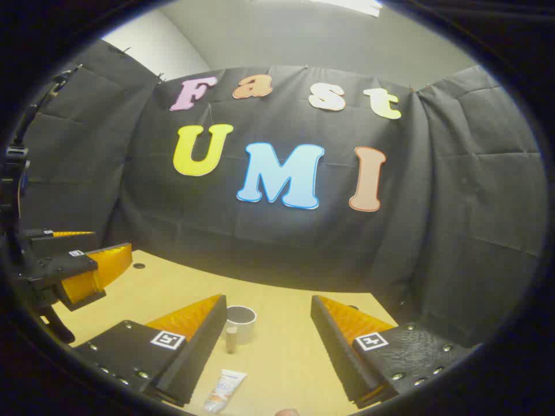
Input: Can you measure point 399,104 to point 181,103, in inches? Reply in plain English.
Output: Straight line: 49.4 inches.
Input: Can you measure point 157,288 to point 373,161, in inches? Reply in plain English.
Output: Straight line: 38.2 inches.
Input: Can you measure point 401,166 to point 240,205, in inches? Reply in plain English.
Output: Straight line: 28.9 inches.
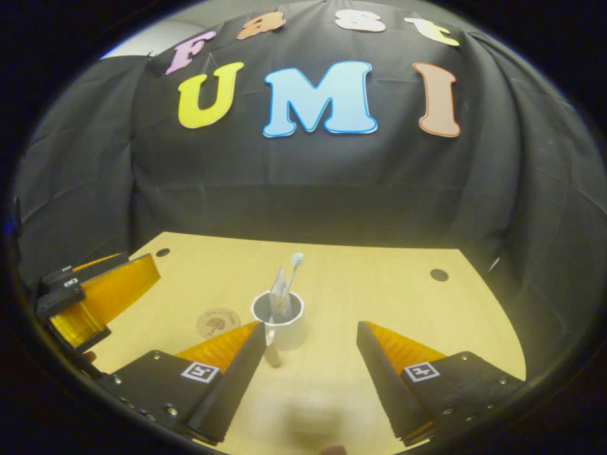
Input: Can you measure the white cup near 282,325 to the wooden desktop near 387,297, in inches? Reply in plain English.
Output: Straight line: 9.3 inches.
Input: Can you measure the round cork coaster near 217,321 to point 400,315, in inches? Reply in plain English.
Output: Straight line: 13.2 inches.
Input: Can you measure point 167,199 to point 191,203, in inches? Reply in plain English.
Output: Straight line: 6.7 inches.
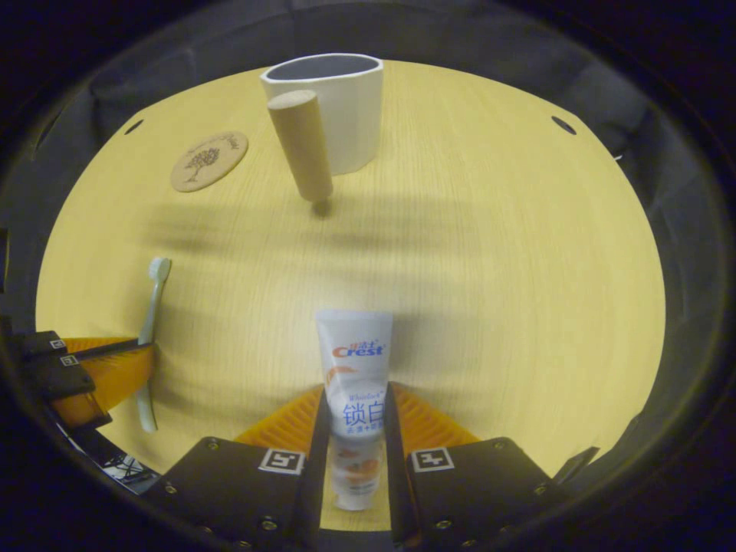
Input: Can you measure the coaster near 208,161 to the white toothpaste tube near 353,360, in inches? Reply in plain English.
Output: Straight line: 9.1 inches.
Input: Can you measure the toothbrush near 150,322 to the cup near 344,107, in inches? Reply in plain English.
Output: Straight line: 8.5 inches.
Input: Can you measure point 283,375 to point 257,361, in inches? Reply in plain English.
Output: Straight line: 0.8 inches.
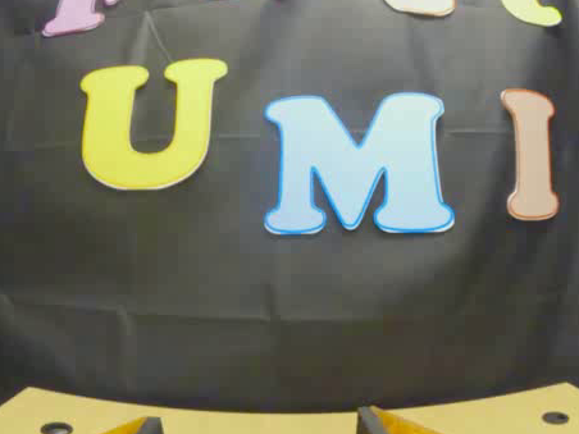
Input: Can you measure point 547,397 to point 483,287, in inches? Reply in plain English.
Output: Straight line: 14.2 inches.
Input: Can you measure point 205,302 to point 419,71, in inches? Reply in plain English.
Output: Straight line: 32.7 inches.
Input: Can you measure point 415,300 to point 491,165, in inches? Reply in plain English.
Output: Straight line: 16.5 inches.
